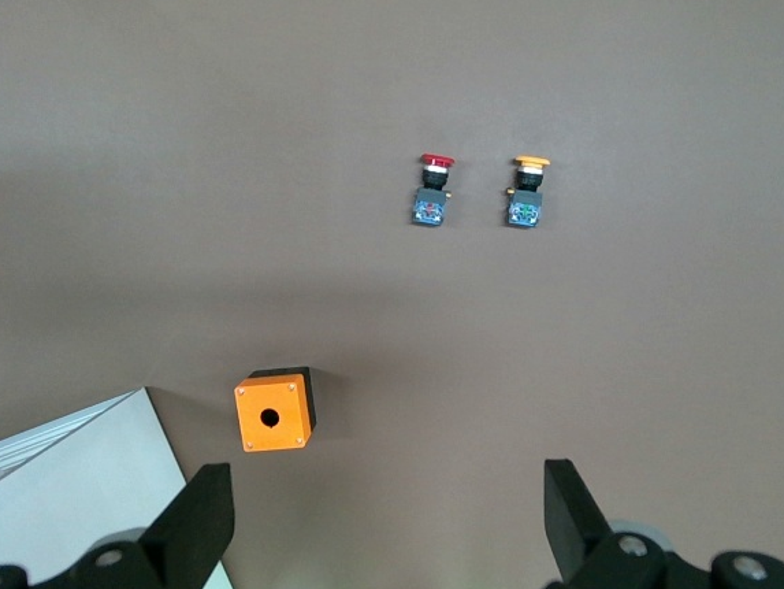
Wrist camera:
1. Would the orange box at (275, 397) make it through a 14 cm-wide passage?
Yes.
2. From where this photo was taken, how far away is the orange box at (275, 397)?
About 594 mm.
